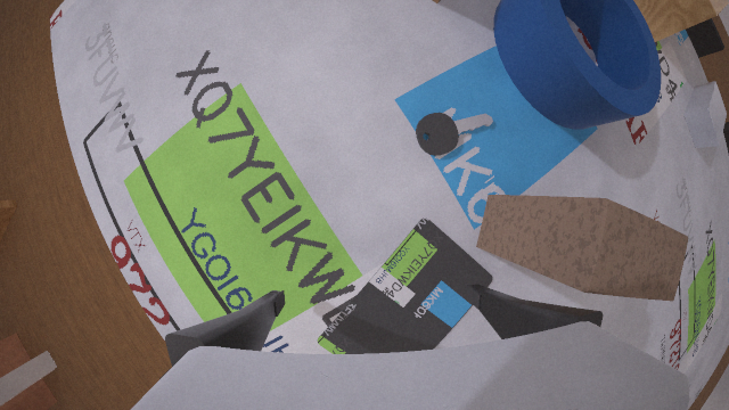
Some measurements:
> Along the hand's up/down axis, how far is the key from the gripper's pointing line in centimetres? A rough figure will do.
Up: 8 cm
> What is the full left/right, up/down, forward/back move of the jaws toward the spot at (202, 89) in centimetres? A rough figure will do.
Left: 9 cm, up: 10 cm, forward: 1 cm
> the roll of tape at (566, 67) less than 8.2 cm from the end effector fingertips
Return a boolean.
False
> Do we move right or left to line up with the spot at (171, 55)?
Left
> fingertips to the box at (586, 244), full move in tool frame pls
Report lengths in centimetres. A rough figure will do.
Right: 6 cm, up: 3 cm, back: 6 cm
